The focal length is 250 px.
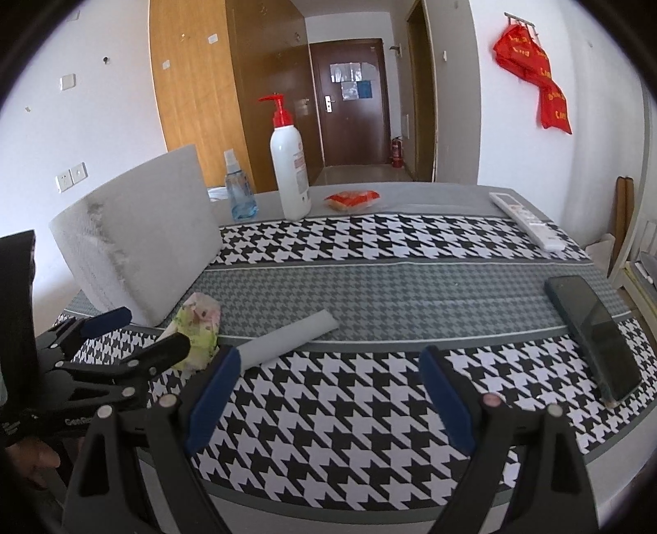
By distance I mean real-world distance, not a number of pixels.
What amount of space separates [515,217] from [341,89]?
142.70 inches

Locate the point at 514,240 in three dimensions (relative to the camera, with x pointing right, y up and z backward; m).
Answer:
(0.260, 0.054, -0.280)

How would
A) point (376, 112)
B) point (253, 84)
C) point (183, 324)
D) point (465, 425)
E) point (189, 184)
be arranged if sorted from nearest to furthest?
1. point (465, 425)
2. point (183, 324)
3. point (189, 184)
4. point (253, 84)
5. point (376, 112)

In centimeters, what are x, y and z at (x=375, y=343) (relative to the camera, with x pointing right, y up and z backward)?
(3.7, -5.0, -19.1)

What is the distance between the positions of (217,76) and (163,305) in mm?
1434

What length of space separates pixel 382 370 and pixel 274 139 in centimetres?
32.1

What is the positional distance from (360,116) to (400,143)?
70.5 cm

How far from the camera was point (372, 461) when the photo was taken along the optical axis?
12.0 centimetres

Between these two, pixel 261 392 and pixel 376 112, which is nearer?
pixel 261 392

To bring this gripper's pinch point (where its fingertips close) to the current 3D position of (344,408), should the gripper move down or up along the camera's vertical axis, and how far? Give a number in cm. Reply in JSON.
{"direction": "down", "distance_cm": 4.9}

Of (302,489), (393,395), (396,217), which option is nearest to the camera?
(302,489)

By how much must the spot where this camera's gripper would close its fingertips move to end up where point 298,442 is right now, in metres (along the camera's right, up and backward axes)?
(-0.020, -0.067, -0.005)

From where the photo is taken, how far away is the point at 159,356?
0.12 m

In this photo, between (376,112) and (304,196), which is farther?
(376,112)

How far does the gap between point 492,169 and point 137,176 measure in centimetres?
143.1

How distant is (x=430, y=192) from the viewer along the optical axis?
0.43m

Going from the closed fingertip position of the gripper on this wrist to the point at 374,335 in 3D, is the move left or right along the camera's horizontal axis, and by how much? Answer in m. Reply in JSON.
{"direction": "right", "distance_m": 0.035}

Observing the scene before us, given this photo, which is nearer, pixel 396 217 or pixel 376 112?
pixel 396 217

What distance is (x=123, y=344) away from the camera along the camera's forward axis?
21.1 centimetres

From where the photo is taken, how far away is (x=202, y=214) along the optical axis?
29.0 cm

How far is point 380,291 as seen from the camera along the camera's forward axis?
236mm

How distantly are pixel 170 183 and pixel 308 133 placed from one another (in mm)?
2959

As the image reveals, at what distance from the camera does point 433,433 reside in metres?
0.13

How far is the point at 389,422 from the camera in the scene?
0.14m

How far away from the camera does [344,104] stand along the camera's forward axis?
2.97 meters

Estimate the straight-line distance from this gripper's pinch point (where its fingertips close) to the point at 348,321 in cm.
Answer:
8.4

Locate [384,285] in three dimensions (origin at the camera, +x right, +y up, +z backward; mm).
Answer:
(55, -6, -242)
